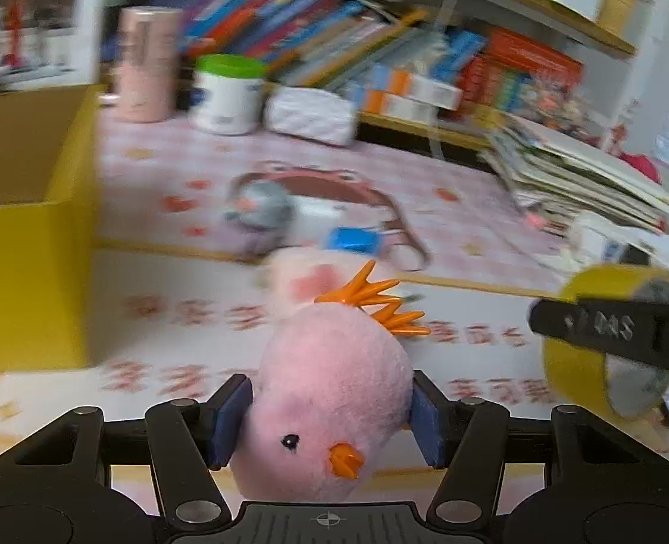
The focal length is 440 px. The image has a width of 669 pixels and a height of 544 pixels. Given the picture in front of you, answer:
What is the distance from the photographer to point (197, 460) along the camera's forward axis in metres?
0.075

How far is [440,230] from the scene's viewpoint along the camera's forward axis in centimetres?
51.1

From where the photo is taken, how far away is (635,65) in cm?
62.5

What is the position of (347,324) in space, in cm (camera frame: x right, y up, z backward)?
(0.4, -1.6, -13.4)

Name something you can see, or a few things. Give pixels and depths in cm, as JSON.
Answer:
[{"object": "fuzzy pink plush chick", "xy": [329, 400], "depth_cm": 11.8}]

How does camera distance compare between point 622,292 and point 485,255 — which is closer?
point 622,292

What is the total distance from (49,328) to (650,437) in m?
0.474

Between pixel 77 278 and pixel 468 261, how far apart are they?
38.1 centimetres

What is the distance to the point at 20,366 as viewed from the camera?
222mm

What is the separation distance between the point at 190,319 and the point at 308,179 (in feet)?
0.912

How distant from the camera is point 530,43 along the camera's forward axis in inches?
27.94

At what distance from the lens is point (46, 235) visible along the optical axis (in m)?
0.182

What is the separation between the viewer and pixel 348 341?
0.422ft

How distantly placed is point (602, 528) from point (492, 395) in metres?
0.285

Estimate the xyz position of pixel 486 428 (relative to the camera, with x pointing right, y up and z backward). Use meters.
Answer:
(0.033, -0.034, -0.087)

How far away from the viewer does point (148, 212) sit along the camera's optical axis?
39.6 cm

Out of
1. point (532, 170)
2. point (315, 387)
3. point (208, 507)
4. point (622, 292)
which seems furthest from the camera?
point (532, 170)

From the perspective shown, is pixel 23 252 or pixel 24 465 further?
pixel 23 252
